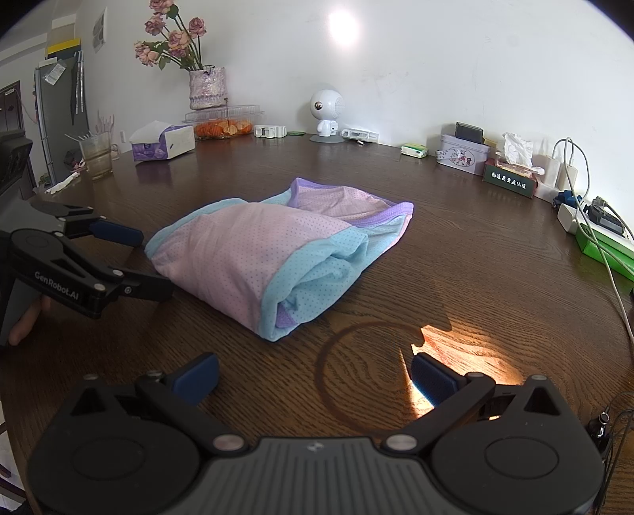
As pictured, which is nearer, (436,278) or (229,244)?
(229,244)

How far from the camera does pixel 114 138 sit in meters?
1.560

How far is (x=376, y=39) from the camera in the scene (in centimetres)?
51.8

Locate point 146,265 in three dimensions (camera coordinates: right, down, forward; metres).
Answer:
(-0.155, -0.020, 0.237)

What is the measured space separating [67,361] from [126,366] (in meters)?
0.057

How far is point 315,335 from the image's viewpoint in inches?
6.95

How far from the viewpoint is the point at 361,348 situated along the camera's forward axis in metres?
0.168

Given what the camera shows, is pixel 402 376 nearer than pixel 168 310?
Yes

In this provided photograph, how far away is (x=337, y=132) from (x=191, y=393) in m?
0.717

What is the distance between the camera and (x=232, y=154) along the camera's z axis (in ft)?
1.826

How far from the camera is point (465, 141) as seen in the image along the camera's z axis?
474 mm

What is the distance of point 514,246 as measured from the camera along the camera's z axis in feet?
0.894

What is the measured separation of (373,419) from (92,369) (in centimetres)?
17.4

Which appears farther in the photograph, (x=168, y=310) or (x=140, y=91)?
(x=140, y=91)

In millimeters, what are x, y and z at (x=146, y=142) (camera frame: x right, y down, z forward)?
(-391, -333, 534)

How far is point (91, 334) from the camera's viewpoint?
0.168 metres

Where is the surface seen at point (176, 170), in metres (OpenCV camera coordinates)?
(-0.266, -0.222, 0.485)

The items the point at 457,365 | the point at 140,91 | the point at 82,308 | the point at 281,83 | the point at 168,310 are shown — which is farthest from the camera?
the point at 140,91

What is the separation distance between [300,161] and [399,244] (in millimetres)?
309

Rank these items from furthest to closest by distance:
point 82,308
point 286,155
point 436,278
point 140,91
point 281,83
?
point 140,91, point 281,83, point 286,155, point 436,278, point 82,308

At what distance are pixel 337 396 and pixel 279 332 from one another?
4.8 cm

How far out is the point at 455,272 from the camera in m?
0.229

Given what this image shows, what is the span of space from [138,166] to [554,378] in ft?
2.549
